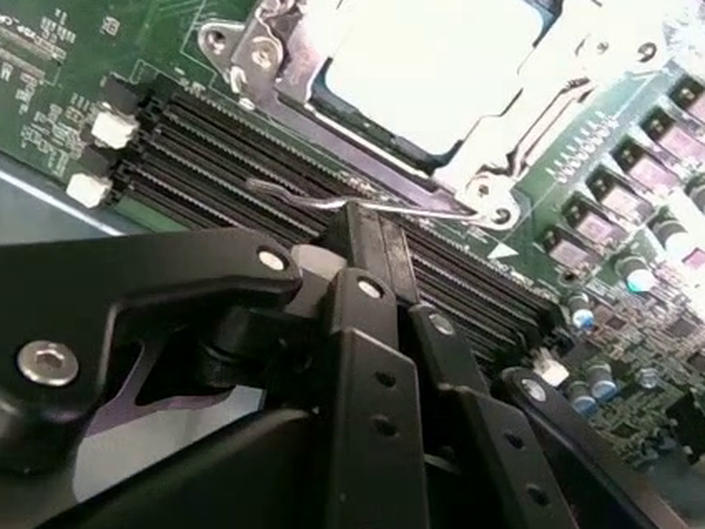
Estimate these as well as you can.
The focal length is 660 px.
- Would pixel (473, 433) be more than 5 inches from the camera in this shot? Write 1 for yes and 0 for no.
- 0
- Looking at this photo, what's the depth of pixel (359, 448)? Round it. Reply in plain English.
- I'd say 3 inches.
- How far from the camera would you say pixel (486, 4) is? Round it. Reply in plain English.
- 6 inches, roughly.
